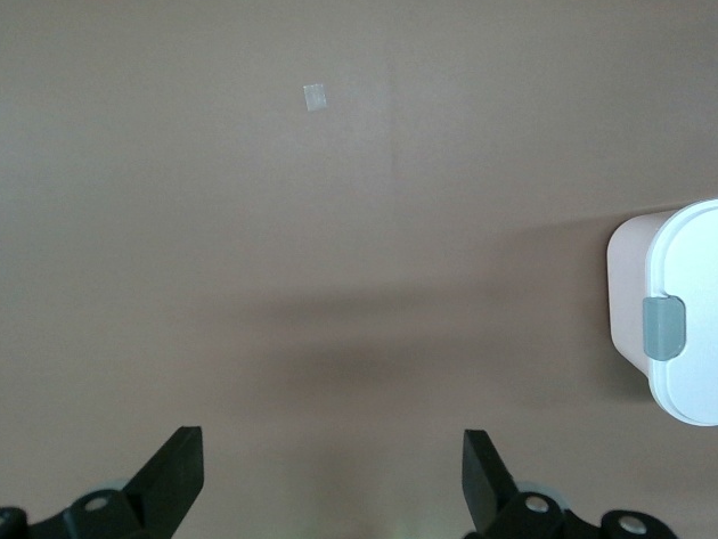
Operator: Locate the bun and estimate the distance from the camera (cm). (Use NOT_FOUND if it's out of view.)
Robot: NOT_FOUND
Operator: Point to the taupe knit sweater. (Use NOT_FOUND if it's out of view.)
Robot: NOT_FOUND
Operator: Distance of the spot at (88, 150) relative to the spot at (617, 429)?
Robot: About 76.8 cm, straight-line.
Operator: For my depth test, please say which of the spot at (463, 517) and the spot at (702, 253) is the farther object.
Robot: The spot at (463, 517) is more distant.
